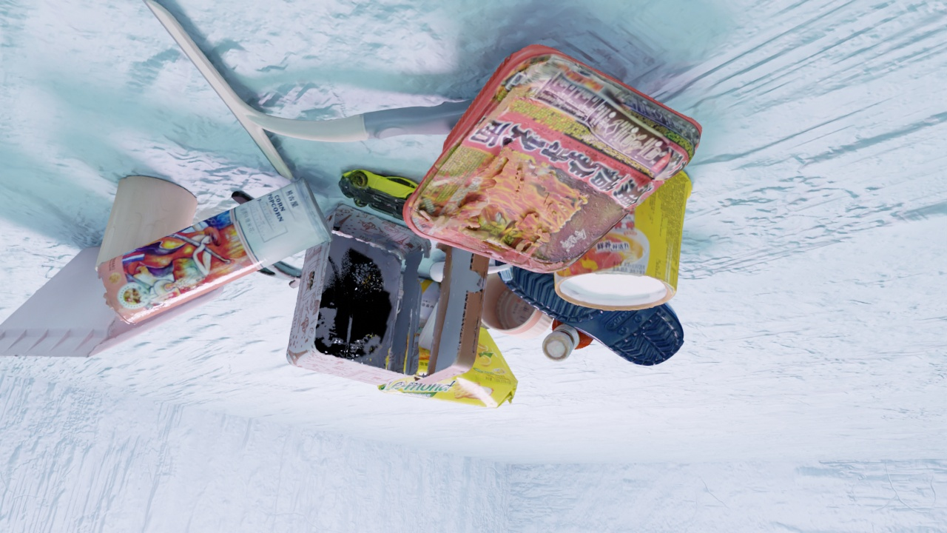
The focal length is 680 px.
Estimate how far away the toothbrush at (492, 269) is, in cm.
78.2
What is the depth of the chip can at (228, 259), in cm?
68.2
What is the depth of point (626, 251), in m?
0.583
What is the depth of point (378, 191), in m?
0.665
